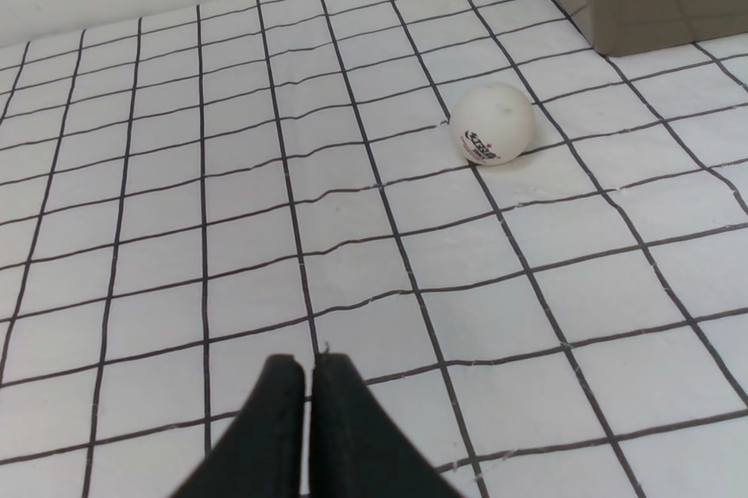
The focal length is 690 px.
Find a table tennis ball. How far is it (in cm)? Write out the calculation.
Position in the image: (490, 121)
Endpoints: (455, 139), (531, 108)
Size in the image = sqrt((531 - 455)^2 + (139 - 108)^2) = 82 px
True size ≈ 3.7 cm
Depth = focal length * true size / size in the image = 690 * 3.7 / 82 = 31.1 cm
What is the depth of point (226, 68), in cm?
46.4
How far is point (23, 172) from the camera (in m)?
0.42
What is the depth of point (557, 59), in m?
0.40
